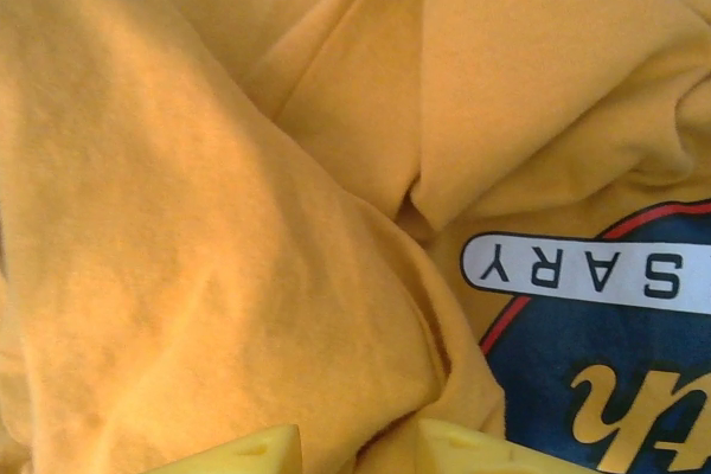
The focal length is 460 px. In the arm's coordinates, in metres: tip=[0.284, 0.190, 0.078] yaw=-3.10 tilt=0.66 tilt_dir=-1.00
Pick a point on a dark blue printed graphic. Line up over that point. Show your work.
Dark blue printed graphic: pixel (619, 353)
Where the gripper would land: (382, 428)
Gap right in the picture: about 0.056 m
Gap up in the picture: about 0.015 m
Picture right, in the arm's axes = (cos(yaw), sin(yaw)) = (cos(-3.10), sin(-3.10)) = (-0.999, -0.042)
Picture up, in the arm's axes = (-sin(yaw), cos(yaw)) = (0.042, -0.999)
Move = gap right * picture right + gap up * picture up = 0.056 * (-0.999, -0.042) + 0.015 * (0.042, -0.999) = (-0.055, -0.017) m
New position = tip + move = (0.284, 0.190) + (-0.055, -0.017) = (0.229, 0.173) m
Distance to move = sqrt((-0.055)^2 + (-0.017)^2) = 0.058 m
Lined up already (within 0.02 m)? 0.058 >= 0.02, so no
